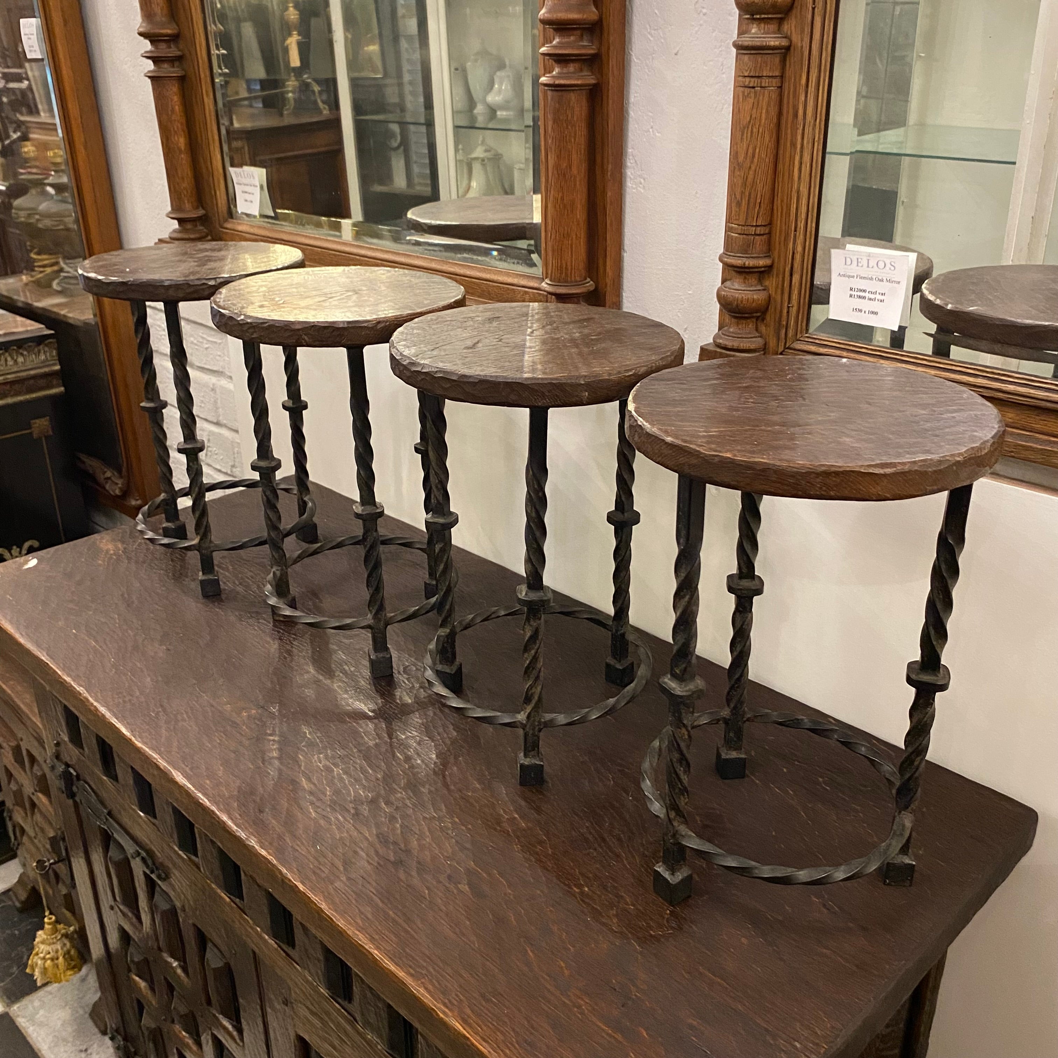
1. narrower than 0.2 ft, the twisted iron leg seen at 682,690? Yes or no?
Yes.
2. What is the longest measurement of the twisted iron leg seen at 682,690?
That's around 1.2 ft.
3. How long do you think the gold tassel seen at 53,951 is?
Approximately 0.6 ft.
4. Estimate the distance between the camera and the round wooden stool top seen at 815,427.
I'd estimate 4.4 ft.
